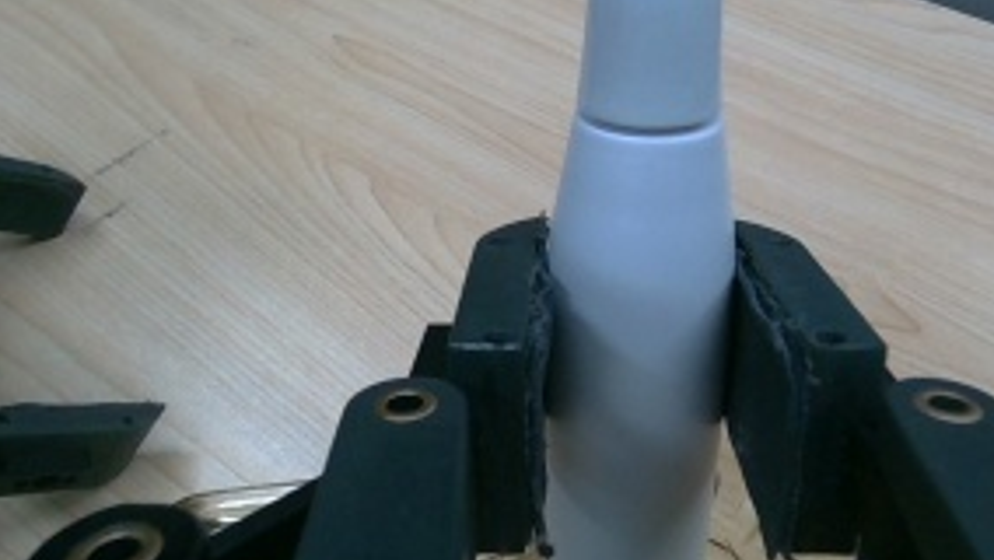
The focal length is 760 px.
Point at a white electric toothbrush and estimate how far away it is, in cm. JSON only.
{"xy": [645, 225], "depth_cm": 8.6}
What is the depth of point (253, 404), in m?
0.220
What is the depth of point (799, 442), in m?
0.075
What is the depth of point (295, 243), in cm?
25.7
